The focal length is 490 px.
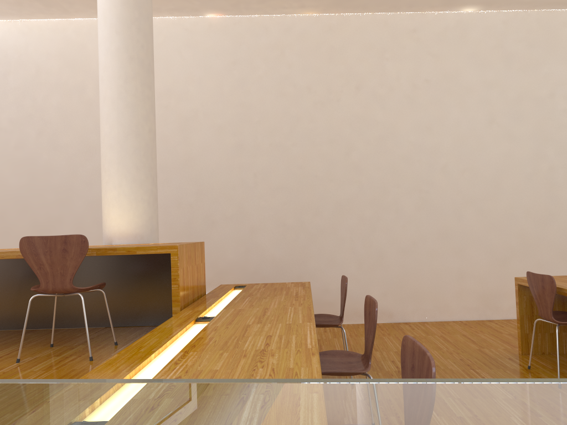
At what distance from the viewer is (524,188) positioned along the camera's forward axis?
532 cm

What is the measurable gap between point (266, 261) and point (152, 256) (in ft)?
6.39

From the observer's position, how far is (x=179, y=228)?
547cm

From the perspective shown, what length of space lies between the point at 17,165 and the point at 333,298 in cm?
385

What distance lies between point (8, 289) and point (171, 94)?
277cm

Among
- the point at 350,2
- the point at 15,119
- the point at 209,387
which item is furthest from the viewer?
the point at 15,119

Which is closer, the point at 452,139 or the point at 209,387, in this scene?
the point at 209,387

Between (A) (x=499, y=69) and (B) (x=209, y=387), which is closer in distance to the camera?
(B) (x=209, y=387)

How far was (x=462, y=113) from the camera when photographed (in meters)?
5.38

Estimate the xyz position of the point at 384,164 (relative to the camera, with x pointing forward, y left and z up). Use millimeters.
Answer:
(5397, -1111, 526)

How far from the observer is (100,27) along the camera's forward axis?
3.84 metres

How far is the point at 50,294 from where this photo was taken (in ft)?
9.14

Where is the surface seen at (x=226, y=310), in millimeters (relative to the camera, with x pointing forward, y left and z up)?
(2767, 323, -554)

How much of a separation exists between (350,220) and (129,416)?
460 centimetres

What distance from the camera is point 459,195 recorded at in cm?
535

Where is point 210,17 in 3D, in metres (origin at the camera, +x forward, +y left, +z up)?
(5.53, 0.83, 2.19)

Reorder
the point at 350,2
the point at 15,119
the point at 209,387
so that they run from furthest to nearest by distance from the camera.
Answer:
the point at 15,119 > the point at 350,2 > the point at 209,387

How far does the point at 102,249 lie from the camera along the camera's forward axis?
292cm

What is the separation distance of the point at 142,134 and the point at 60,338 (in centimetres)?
160

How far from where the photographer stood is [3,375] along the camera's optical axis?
2448 millimetres

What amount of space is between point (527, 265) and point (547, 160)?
1160mm

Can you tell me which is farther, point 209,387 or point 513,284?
point 513,284

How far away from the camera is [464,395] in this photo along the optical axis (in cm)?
85
